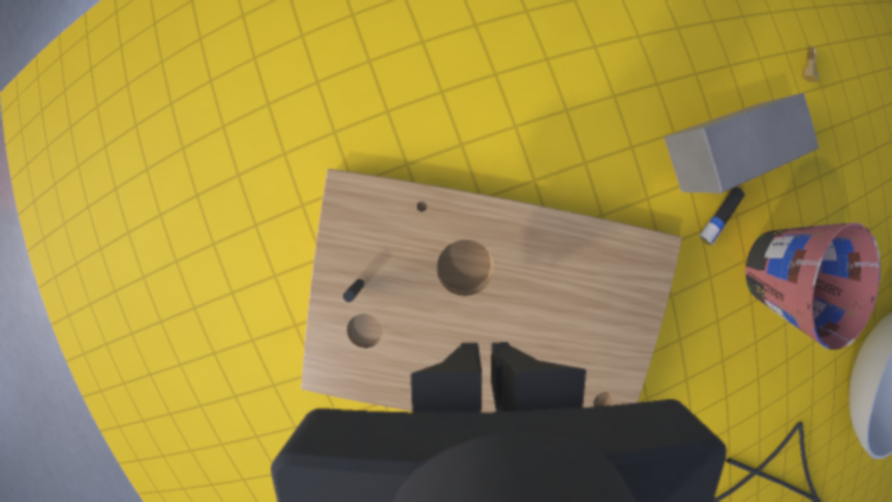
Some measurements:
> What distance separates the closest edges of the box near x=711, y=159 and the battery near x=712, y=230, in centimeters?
0.9 centimetres
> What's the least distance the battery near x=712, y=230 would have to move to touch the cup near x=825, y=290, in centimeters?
3.2 centimetres
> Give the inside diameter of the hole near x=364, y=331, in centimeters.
2.1 centimetres
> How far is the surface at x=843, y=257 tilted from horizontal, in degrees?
81°
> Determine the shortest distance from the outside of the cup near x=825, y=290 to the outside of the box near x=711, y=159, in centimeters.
4.4 centimetres
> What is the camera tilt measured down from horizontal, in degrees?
82°
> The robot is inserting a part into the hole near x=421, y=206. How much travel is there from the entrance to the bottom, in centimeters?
0.4 centimetres
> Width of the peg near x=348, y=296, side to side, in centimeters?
0.6 centimetres
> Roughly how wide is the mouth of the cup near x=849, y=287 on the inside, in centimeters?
7.5 centimetres
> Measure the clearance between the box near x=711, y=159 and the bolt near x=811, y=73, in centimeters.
5.6 centimetres
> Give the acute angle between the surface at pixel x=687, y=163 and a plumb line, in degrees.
0°
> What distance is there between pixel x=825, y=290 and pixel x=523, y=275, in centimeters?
22.5 centimetres
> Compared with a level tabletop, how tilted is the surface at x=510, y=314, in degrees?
0°
